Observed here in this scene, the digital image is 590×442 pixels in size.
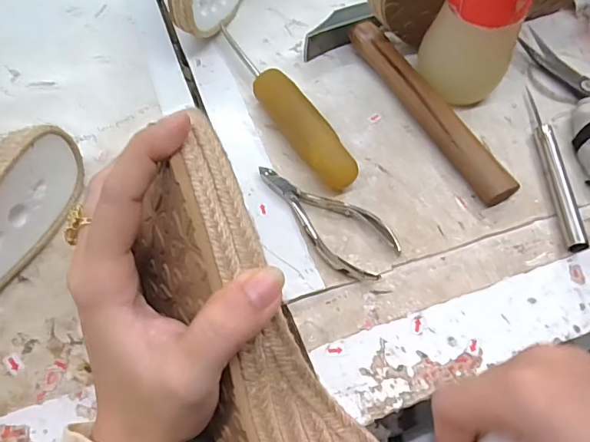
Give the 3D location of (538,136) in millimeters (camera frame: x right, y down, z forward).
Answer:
(178, -61, 344)

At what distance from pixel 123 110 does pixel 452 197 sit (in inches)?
9.40

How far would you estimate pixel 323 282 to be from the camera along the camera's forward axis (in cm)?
27.7

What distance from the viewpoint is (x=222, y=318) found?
0.17 m

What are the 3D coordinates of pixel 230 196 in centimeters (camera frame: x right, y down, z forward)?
(-2.6, -1.0, 19.0)

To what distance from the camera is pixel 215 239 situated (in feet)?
0.59

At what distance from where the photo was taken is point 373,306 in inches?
10.75

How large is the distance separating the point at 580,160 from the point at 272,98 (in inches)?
8.82

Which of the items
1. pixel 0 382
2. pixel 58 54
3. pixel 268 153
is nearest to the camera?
pixel 0 382

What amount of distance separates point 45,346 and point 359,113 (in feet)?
0.84

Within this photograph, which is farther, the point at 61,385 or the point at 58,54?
the point at 58,54

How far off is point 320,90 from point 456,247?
159 millimetres

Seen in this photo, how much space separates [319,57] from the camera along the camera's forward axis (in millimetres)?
384

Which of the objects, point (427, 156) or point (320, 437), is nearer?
point (320, 437)

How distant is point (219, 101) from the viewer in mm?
350

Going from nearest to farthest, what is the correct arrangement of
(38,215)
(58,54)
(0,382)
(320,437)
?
(320,437) → (0,382) → (38,215) → (58,54)

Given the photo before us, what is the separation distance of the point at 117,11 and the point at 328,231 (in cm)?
26.7

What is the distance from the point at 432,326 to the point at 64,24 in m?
0.36

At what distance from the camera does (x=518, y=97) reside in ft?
1.22

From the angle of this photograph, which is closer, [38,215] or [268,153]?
[38,215]

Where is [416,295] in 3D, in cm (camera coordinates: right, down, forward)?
(7.2, 4.4, 28.0)

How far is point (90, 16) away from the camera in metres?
0.39

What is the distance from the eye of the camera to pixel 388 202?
314mm
